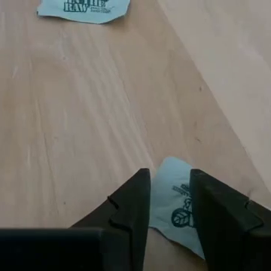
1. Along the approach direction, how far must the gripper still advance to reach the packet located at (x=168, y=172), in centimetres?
0.6 centimetres
